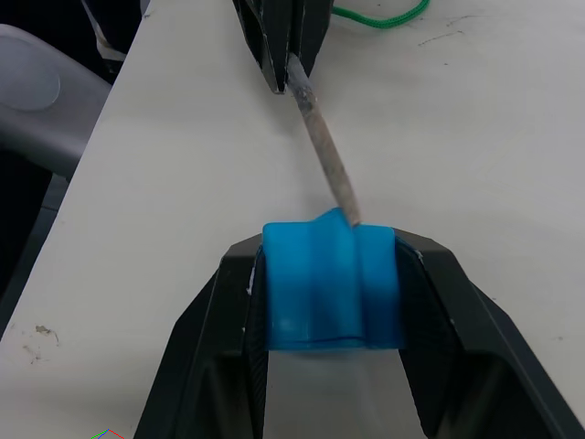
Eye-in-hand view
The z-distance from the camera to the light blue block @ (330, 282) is 3.0in.
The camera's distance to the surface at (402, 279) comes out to 3.1in.
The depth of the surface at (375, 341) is 2.9in.
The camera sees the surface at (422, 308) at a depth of 2.7in.
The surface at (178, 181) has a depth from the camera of 4.3in.
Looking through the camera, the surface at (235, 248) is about 3.3in away.
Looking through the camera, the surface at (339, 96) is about 4.9in away.
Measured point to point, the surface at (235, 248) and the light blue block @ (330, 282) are 0.9in apart.
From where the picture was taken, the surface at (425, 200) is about 4.4in away.
